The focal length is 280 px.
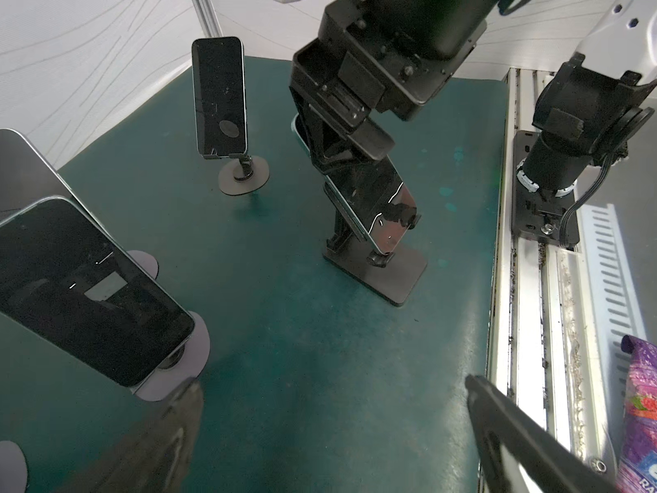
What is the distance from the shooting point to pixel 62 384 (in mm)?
294

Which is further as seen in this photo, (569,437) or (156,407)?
(156,407)

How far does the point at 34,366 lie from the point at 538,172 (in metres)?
0.623

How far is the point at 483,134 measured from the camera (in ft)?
1.440

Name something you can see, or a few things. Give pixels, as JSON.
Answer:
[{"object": "black phone stand", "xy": [387, 273]}]

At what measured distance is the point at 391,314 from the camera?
301mm

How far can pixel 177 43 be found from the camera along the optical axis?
0.655 meters

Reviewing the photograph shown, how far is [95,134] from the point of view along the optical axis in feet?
1.789

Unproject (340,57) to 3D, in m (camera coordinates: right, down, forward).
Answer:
(0.006, -0.091, 0.139)

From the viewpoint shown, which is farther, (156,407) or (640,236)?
(640,236)

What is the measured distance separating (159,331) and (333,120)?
0.216 metres

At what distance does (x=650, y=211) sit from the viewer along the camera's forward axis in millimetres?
333

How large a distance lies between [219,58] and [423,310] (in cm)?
39.1

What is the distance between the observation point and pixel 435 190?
0.387 metres

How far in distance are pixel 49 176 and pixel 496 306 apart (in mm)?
457

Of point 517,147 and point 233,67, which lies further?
point 517,147

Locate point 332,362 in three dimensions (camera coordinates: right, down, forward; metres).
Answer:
(0.005, 0.109, 0.280)

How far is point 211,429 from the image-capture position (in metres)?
0.260
